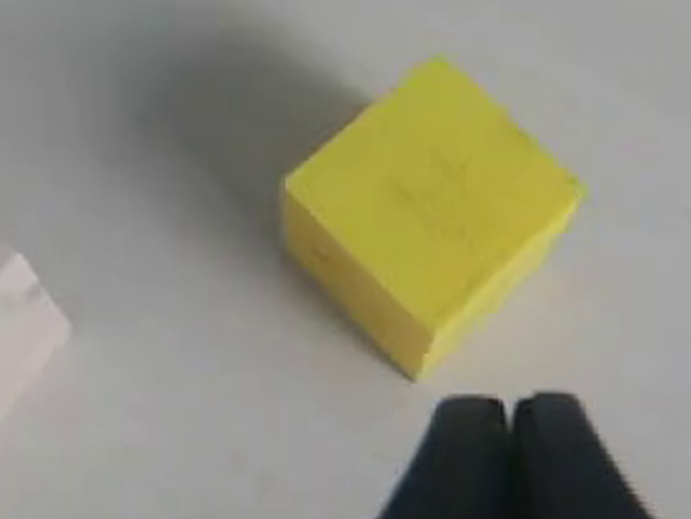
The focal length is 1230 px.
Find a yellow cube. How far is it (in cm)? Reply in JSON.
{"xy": [434, 204], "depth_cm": 33.6}
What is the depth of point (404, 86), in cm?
34.9
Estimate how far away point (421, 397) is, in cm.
37.7
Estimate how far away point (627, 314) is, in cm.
39.8
